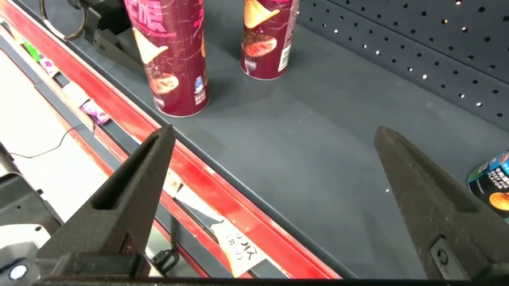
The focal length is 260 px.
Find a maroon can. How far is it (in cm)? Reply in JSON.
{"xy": [167, 20], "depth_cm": 20.0}
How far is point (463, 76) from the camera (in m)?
0.33
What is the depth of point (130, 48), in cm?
31.9
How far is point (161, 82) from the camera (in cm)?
25.5
